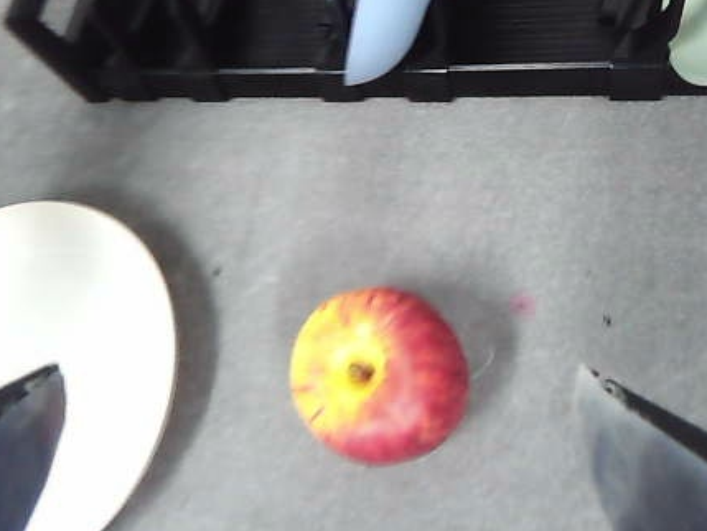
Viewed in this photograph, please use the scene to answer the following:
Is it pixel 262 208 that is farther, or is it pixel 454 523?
pixel 262 208

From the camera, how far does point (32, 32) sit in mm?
408

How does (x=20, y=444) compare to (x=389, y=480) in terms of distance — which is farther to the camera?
(x=389, y=480)

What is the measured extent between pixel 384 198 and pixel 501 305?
83 mm

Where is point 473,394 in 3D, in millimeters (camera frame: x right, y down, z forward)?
(54, 58, 338)

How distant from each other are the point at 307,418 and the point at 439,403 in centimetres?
5.3

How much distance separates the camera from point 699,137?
0.348 meters

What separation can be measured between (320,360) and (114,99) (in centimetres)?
25.6

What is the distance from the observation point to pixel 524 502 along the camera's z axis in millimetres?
318

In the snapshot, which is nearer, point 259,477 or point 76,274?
point 259,477

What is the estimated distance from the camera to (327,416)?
29.3cm

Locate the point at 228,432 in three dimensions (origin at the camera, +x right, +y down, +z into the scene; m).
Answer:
(-0.062, 0.082, 0.367)

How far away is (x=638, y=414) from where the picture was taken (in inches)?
4.57

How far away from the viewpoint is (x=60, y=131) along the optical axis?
1.528 ft

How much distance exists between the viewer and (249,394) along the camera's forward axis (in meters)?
0.370

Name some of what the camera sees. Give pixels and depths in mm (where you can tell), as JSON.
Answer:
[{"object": "apple", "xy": [378, 373], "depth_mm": 292}, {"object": "plate", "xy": [12, 371]}]

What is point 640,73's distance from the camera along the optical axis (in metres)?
0.347

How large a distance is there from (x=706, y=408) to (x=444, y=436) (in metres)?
0.110
